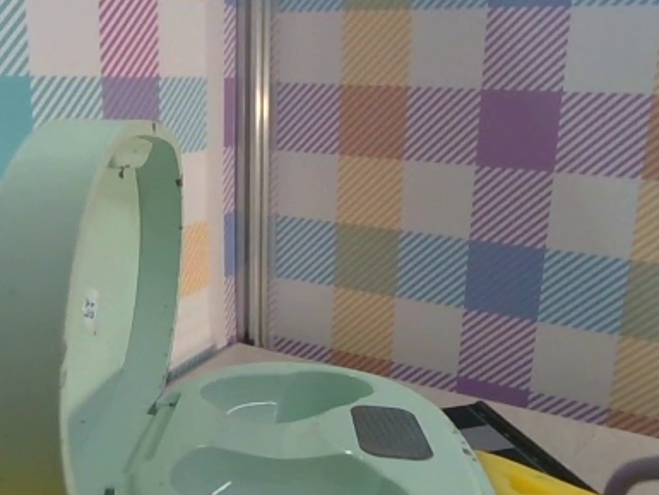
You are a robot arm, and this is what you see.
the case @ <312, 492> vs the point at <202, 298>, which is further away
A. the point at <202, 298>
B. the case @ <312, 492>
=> A
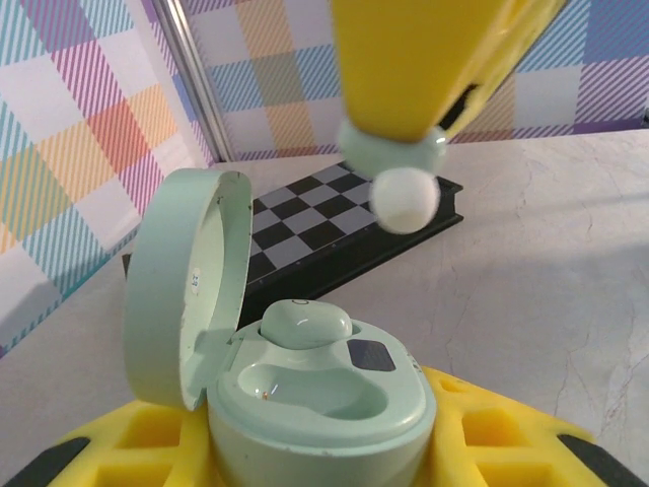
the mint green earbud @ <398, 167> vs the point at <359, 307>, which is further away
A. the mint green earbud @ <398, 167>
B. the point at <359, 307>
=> B
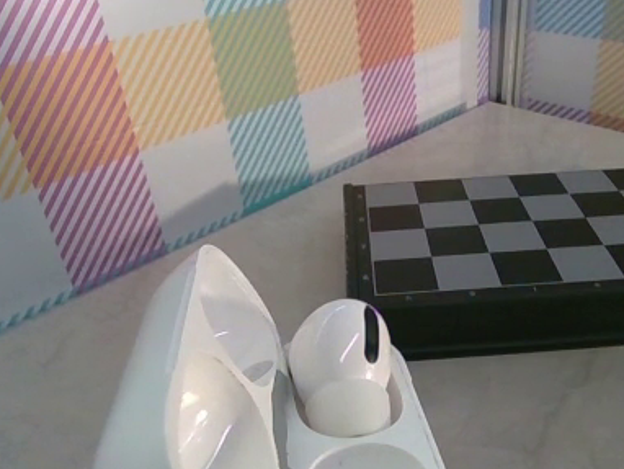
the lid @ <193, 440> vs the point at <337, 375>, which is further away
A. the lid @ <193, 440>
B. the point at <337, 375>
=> B
